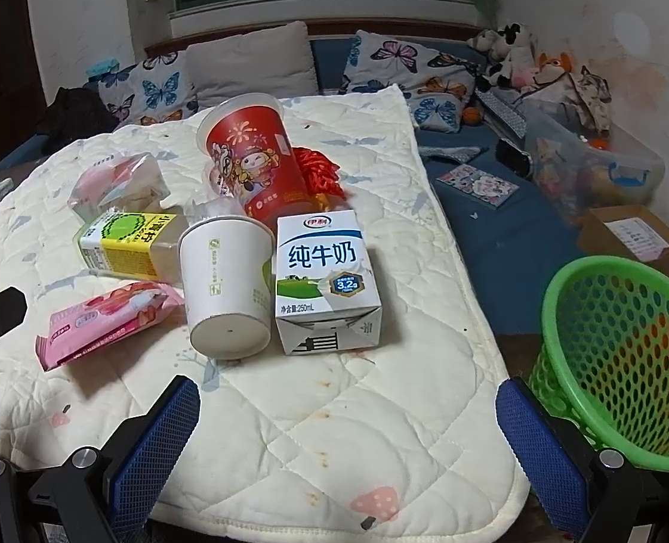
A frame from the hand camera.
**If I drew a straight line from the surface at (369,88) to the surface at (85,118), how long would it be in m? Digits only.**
1.489

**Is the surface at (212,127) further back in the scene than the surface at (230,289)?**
yes

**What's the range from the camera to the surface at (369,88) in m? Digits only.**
1.501

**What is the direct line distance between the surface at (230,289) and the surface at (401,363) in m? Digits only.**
0.120

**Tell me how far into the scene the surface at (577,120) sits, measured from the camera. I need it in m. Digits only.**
0.982

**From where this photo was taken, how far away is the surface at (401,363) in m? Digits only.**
0.236

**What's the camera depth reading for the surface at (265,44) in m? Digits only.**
1.433

